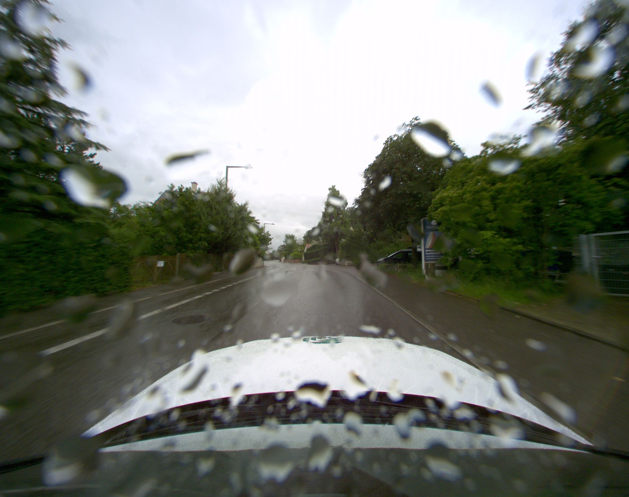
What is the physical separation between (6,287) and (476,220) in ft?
41.5

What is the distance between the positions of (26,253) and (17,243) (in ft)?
0.94

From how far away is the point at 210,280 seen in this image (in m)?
11.8

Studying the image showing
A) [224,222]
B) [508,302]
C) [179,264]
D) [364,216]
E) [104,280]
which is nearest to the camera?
[508,302]

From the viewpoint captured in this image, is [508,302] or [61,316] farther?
[61,316]

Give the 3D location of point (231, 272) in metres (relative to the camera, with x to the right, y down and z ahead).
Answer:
(-6.26, 1.80, 16.79)

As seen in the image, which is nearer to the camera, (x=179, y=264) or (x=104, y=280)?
(x=104, y=280)

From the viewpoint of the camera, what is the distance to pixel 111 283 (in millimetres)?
7830

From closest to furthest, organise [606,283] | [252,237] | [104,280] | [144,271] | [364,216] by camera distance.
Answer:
[606,283] < [104,280] < [144,271] < [364,216] < [252,237]

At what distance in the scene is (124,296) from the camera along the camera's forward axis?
7.87 metres

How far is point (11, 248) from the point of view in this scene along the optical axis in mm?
5284

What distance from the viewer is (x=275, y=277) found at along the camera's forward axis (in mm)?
13830

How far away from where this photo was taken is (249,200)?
17964 millimetres

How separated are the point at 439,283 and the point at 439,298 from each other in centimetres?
188

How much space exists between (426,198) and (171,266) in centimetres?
1268

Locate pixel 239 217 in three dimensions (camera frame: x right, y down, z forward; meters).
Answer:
(-5.15, -1.92, 15.18)

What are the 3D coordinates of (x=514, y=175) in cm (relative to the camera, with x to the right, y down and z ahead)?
(633, -229, 761)

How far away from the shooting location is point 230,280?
40.5 feet

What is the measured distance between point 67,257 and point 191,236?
652 centimetres

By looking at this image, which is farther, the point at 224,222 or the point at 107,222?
the point at 224,222

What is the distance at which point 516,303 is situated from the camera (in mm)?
5500

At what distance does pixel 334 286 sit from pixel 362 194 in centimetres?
697

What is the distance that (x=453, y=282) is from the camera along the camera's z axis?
7.77 metres
